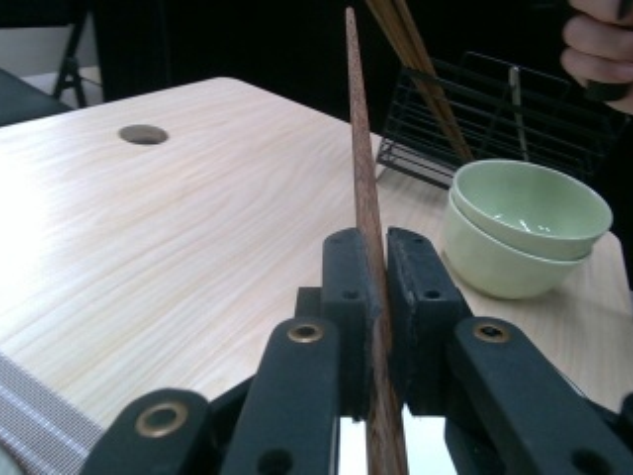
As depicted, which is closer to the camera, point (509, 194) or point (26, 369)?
point (26, 369)

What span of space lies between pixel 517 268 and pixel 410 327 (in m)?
0.272

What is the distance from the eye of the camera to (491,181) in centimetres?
38.6

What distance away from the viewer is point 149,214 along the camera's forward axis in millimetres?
358

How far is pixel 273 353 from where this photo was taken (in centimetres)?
6.6

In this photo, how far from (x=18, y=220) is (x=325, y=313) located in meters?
0.329

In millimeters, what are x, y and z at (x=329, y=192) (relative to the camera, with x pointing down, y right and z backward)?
(-47, 14, -450)

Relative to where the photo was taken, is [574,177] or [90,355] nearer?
[90,355]

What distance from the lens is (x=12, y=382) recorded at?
22.4cm

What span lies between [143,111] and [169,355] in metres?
0.356

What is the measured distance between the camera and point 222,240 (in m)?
0.351

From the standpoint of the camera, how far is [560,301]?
37.8 centimetres

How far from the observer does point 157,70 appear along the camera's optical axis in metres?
1.505

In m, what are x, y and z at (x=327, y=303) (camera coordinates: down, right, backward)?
(0.012, 0.002, -0.078)

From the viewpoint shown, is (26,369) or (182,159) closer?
(26,369)

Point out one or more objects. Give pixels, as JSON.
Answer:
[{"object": "chopstick", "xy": [362, 189]}]

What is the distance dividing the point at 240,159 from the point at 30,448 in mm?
326

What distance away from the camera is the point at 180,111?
0.535 meters
